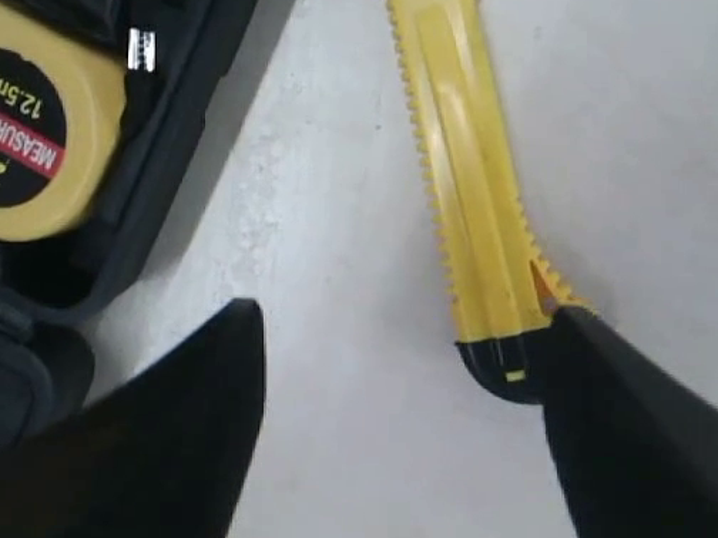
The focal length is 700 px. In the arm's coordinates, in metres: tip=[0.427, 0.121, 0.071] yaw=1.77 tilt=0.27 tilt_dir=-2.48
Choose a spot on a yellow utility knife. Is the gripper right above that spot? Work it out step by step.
Yellow utility knife: pixel (506, 288)
Where the gripper would land: (421, 264)
Error right in the image ≈ 0.022 m
Error up in the image ≈ -0.001 m
Image right, in the arm's axes = (cos(yaw), sin(yaw)) = (cos(1.77), sin(1.77)) = (-0.198, 0.980)
Image up, in the arm's axes = (-sin(yaw), cos(yaw)) = (-0.980, -0.198)
Move = error right × image right + error up × image up = 0.022 × (-0.198, 0.980) + (-0.001) × (-0.980, -0.198) = (-0.003, 0.022) m
New position = tip + move = (0.427, 0.121) + (-0.003, 0.022) = (0.424, 0.143) m
Length of the move = √((-0.003)² + 0.022²) = 0.022 m
Lined up (within 0.02 m)? 0.022 ≥ 0.02, so no
